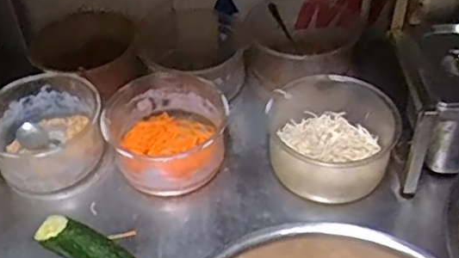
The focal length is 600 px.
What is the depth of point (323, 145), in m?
0.813
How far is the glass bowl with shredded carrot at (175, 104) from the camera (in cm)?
88.2
